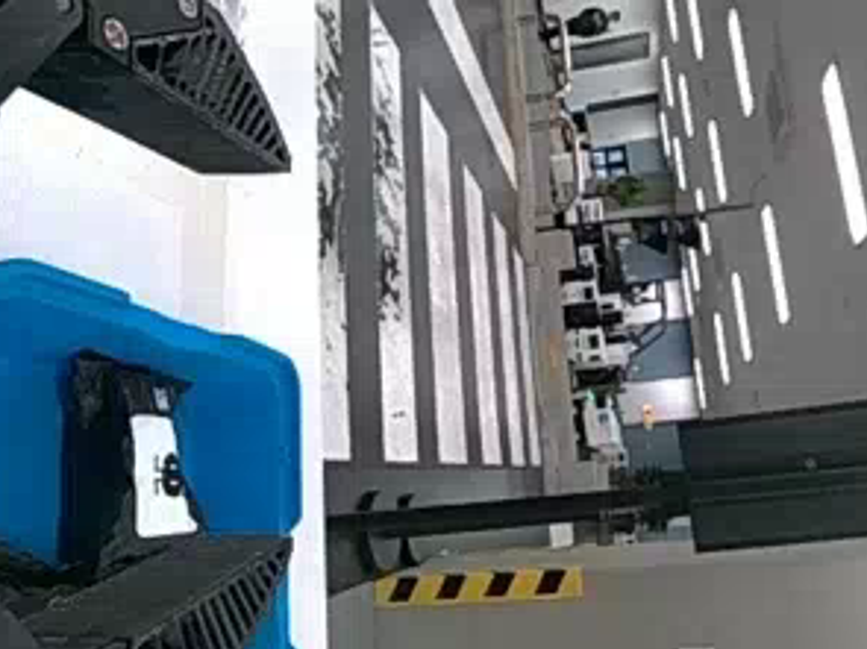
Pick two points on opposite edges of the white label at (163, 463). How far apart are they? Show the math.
True size: about 6.6 cm
Endpoints: (162, 417), (166, 535)
Size in pixels = sqrt((166 - 162)^2 + (535 - 417)^2) = 118 px
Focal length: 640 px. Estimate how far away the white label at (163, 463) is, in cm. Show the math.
Depth = focal length * true size / size in pixels = 640 * 6.6 / 118 = 35.8 cm
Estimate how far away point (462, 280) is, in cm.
432.3
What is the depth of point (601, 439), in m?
9.245
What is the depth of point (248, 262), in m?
0.556
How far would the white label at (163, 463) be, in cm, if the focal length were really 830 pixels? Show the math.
Depth = focal length * true size / size in pixels = 830 * 6.6 / 118 = 46.4 cm
